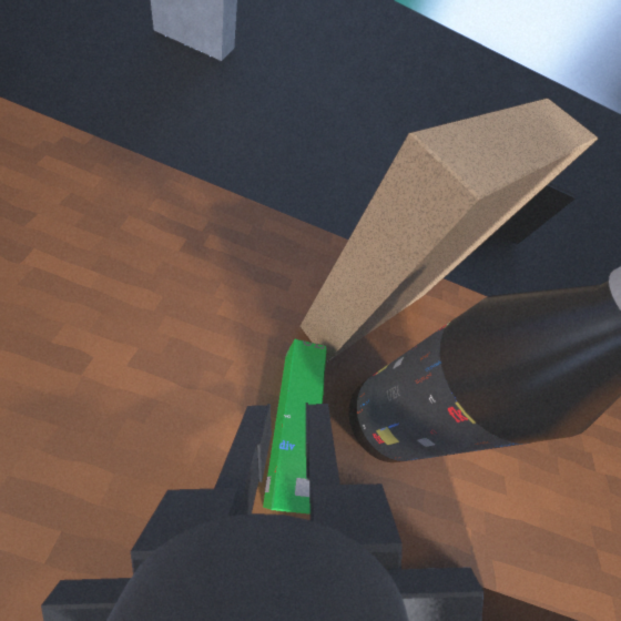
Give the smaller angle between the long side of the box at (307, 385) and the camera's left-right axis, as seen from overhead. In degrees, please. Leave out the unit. 84
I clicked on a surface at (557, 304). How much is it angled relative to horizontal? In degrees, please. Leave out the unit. 64
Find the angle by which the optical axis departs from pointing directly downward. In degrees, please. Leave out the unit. 33
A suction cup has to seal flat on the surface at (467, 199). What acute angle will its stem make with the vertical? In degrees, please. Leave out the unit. 89
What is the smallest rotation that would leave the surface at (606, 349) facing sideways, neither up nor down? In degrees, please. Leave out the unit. 26
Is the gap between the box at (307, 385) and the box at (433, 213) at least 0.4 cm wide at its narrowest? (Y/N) Y
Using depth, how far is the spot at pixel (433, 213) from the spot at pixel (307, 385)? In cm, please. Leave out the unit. 12.4
